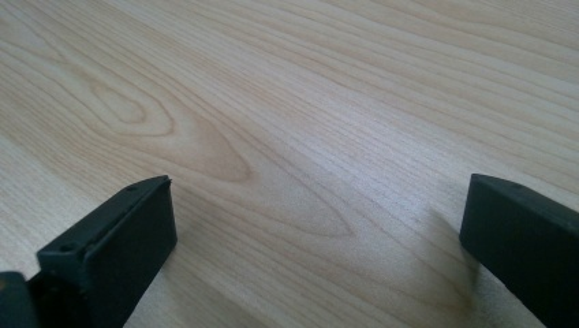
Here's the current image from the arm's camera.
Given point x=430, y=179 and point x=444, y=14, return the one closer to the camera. point x=430, y=179
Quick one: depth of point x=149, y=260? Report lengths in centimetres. 7.1 centimeters
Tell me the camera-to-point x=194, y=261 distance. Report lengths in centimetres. 9.3 centimeters
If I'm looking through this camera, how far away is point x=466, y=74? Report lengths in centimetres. 12.8 centimeters
